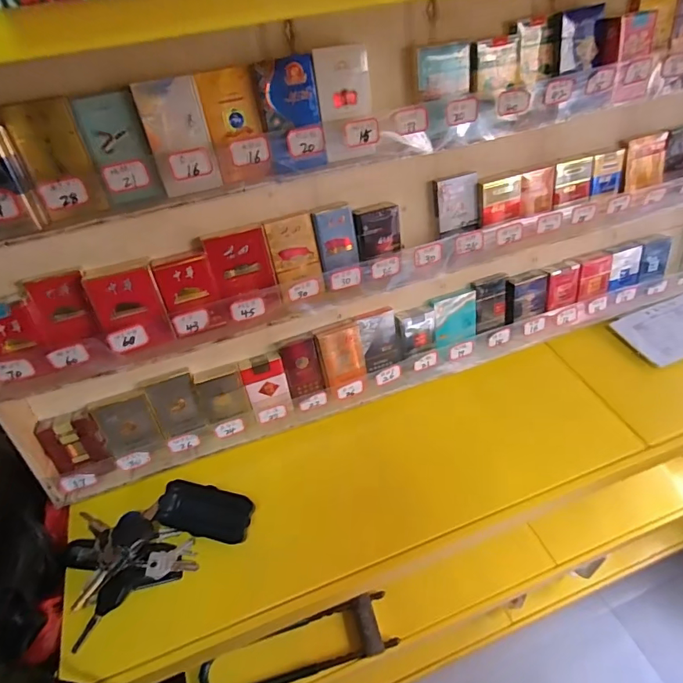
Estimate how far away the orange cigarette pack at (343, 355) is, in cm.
59.0
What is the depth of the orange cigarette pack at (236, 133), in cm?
44.1
